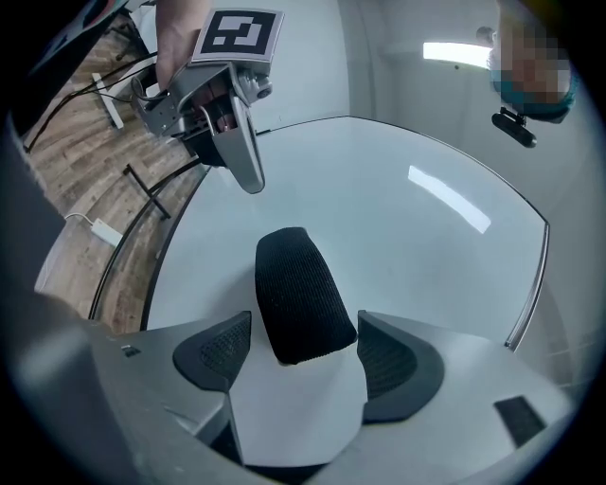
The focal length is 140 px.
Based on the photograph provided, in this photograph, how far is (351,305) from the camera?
4.31 inches

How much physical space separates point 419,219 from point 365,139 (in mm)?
372

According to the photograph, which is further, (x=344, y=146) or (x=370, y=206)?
(x=344, y=146)

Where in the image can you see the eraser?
(294, 285)

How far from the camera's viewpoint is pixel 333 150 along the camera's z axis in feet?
1.106

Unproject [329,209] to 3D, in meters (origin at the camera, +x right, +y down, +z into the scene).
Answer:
(0.035, -0.042, 0.187)

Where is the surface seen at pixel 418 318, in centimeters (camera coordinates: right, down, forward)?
(9.4, 6.4, 9.0)

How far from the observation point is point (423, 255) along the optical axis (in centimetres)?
12.2

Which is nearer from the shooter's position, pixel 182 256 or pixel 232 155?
pixel 232 155

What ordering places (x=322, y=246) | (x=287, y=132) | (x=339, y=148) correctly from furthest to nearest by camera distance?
(x=287, y=132), (x=339, y=148), (x=322, y=246)

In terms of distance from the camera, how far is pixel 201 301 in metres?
0.134

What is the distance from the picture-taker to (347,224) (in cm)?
16.6

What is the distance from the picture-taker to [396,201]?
0.580ft

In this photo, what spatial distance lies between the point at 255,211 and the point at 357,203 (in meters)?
0.153

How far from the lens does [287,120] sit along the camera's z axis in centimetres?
153.3

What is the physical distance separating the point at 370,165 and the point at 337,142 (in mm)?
196

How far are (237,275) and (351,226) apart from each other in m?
0.142

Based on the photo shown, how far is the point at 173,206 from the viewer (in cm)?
108.6
